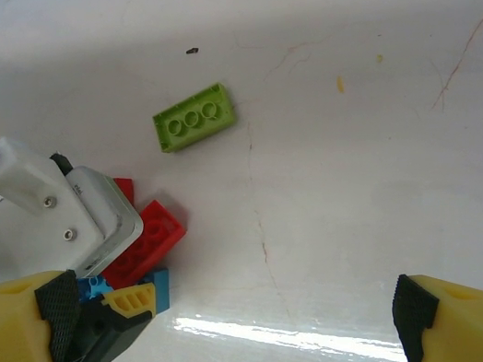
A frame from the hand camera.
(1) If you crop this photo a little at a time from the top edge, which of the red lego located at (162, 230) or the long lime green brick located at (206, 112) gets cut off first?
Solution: the long lime green brick
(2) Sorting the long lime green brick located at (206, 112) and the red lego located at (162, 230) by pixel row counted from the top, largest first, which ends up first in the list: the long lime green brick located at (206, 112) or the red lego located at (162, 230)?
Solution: the red lego
